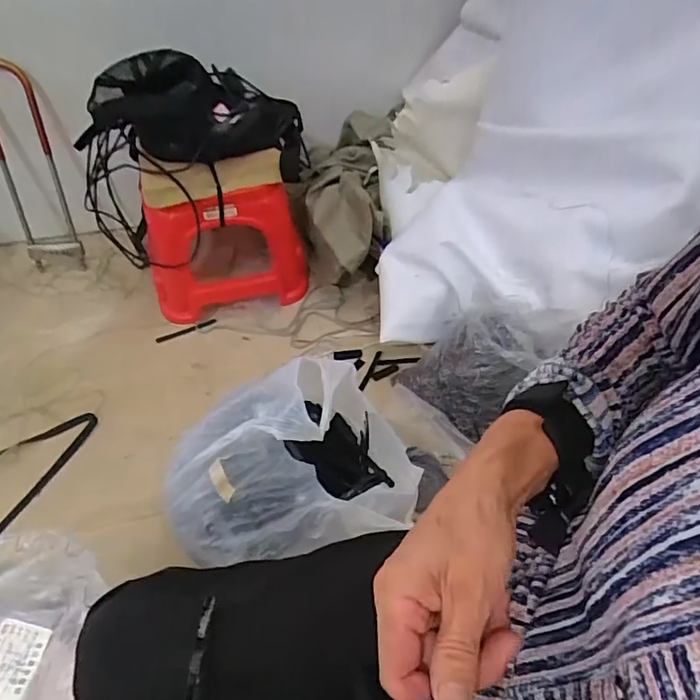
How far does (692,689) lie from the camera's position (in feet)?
0.61

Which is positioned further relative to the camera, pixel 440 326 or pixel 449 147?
pixel 449 147

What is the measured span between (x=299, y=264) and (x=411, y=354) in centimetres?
30.4

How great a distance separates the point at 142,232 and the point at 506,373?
87.1cm

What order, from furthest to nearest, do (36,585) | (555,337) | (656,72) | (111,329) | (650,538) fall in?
(111,329), (656,72), (555,337), (36,585), (650,538)

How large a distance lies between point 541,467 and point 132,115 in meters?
0.95

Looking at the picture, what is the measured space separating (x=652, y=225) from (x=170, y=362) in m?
0.87

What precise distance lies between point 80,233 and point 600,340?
1186mm

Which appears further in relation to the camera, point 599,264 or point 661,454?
point 599,264

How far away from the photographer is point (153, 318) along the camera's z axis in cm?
111.8

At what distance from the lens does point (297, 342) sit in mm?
1075

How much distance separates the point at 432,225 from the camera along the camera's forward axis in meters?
1.05

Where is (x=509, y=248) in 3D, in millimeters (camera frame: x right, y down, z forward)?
(278, -176, 938)

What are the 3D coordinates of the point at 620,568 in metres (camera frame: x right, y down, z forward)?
(0.119, 0.097, 0.231)

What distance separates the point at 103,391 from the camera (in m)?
0.98

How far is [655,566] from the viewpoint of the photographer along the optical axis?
20.6cm

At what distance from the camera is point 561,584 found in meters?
0.29

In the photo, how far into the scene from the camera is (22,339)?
107.6 cm

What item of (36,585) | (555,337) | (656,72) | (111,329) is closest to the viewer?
(36,585)

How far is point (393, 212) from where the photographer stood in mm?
1121

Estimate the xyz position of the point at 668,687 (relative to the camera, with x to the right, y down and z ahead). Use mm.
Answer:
(119, 126, 193)

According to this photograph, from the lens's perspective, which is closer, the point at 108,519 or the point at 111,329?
the point at 108,519

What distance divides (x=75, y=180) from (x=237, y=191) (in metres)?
0.42
